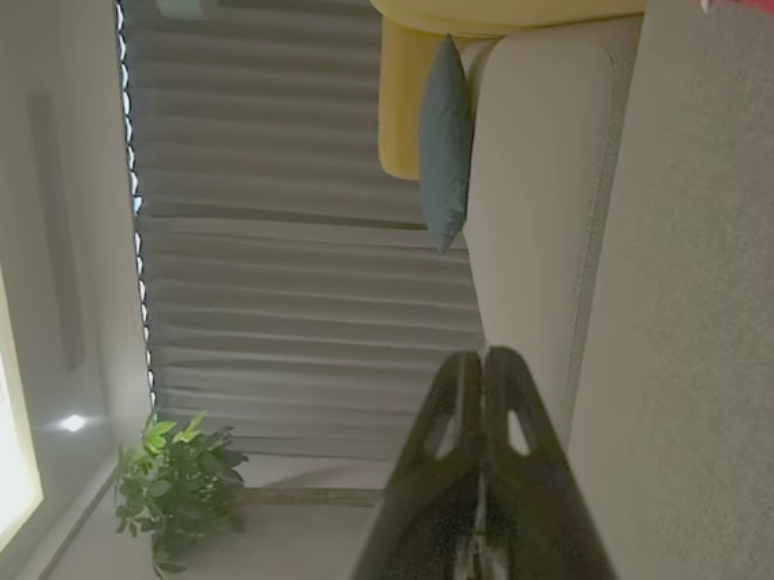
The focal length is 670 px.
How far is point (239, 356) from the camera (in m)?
4.194
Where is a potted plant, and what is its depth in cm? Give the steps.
Position in the image: (175, 489)
Edge pixels: (119, 531), (231, 438)
Size in the image = √((231 - 119)² + (531 - 438)²) = 146 px
Real size ≈ 75.8 cm
Depth = focal length × real size / size in the image = 670 × 75.8 / 146 = 347.8 cm
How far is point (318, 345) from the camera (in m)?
4.208
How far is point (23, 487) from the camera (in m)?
3.468
